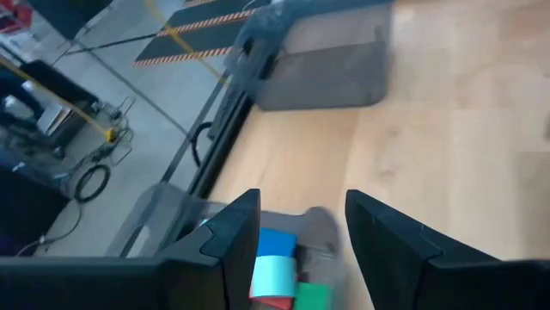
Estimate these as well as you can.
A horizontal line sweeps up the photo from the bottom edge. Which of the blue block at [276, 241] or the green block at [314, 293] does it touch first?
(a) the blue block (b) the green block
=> (b)
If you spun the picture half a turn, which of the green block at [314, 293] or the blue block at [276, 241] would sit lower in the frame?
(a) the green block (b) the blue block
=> (b)
